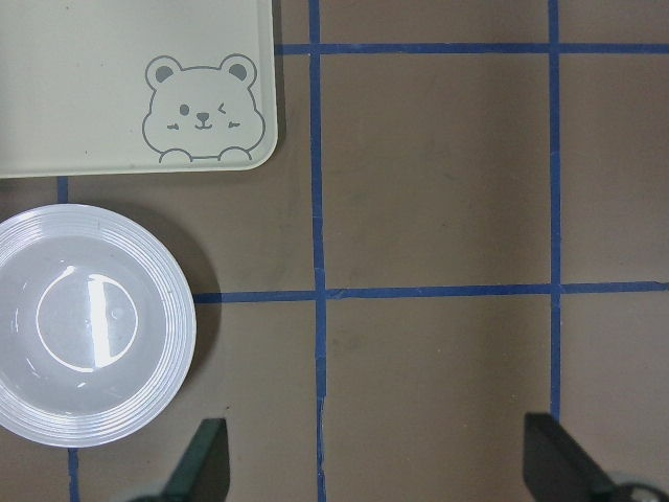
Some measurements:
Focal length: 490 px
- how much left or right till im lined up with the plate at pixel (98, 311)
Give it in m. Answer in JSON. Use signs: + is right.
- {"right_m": -0.241}
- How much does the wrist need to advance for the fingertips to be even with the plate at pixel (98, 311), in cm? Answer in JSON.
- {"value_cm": 30.3}
